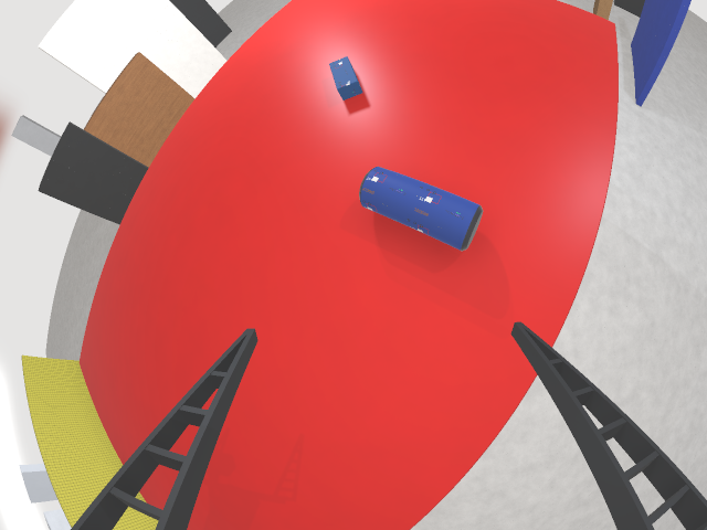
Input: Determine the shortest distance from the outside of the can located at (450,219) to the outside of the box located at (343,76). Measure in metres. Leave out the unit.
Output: 0.18
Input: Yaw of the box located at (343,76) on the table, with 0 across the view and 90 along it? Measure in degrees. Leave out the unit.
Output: 78
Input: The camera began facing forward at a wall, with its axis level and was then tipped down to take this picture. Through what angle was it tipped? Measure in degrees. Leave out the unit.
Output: 66
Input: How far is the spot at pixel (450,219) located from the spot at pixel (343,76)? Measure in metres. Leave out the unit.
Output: 0.32
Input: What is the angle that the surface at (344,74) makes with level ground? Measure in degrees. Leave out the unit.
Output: 0
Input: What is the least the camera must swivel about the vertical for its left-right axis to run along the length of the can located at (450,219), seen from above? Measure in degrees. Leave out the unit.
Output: 31
